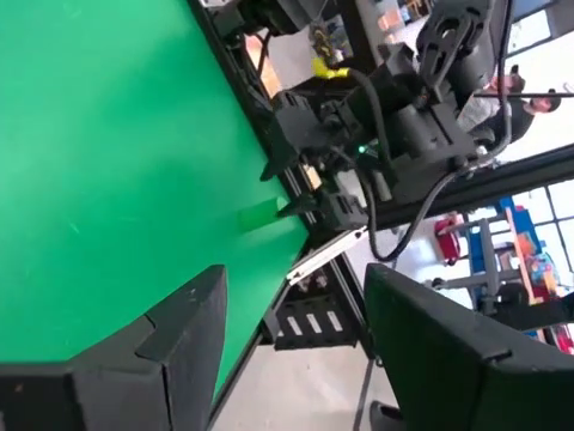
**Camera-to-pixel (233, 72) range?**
0.586m

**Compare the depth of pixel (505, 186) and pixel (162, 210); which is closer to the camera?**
pixel (162, 210)

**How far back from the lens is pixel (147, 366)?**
0.053m

